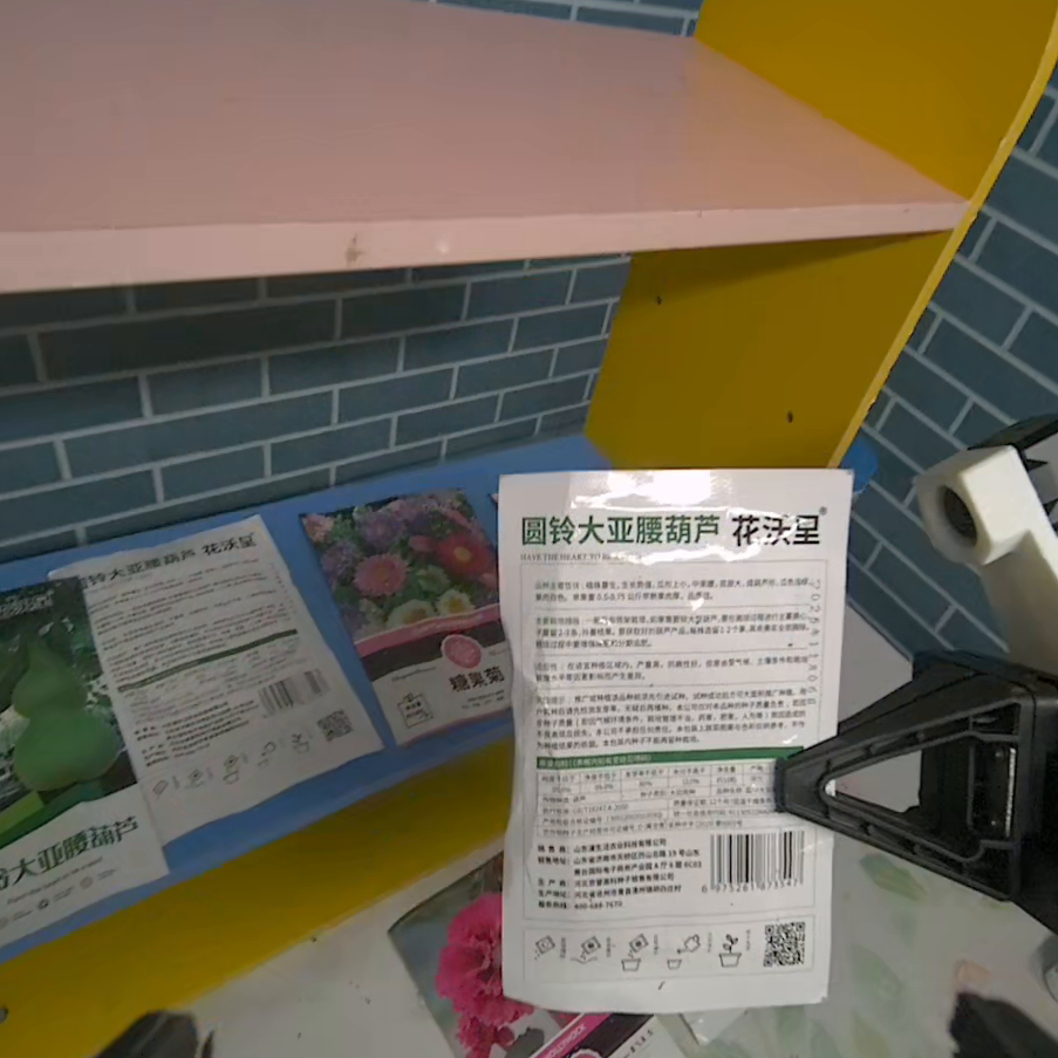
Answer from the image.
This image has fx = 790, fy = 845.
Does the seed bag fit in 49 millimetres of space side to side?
No.
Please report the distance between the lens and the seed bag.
Roughly 247 millimetres from the viewpoint.
